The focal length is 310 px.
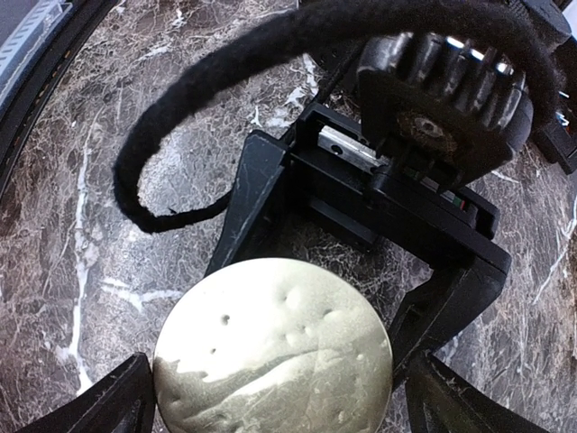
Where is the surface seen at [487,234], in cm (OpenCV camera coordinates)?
(8.7, 0.8, 11.0)

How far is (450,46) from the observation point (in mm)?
41

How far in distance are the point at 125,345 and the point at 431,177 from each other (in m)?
0.173

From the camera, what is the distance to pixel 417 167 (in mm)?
80

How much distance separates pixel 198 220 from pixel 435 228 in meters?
0.130

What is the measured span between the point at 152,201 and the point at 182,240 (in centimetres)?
3.2

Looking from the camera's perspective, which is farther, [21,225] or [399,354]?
[21,225]

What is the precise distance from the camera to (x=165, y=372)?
0.089 meters

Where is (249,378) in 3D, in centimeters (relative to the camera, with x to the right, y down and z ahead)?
(-1.0, 5.2, 9.0)

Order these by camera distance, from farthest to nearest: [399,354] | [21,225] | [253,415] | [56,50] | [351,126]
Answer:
1. [56,50]
2. [21,225]
3. [351,126]
4. [399,354]
5. [253,415]

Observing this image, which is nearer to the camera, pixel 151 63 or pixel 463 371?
pixel 463 371

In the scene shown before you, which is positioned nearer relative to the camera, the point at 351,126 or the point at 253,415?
the point at 253,415

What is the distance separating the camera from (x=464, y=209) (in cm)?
11.3

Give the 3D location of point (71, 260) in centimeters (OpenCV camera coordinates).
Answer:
(-13.0, 2.7, 16.2)

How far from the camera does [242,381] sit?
3.53 inches

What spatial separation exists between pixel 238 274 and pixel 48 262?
0.482ft

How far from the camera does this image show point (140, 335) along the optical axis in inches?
6.12

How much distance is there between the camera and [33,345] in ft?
0.465

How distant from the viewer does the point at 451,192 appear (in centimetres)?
11.5

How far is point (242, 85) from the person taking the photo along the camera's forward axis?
0.214 meters

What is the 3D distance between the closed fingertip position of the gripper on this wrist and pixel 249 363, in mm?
11

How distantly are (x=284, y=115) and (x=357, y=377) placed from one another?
0.570 ft

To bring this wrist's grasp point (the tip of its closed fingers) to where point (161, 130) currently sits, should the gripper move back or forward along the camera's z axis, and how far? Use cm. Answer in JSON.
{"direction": "back", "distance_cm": 4.4}

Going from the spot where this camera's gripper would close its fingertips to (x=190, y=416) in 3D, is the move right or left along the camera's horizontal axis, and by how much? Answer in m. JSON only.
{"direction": "left", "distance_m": 0.030}

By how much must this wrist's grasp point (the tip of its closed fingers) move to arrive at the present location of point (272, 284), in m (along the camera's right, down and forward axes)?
(-0.003, -0.029, 0.009)

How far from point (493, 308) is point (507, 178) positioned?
11.5 cm

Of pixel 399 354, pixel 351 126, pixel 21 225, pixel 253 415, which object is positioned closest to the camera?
pixel 253 415
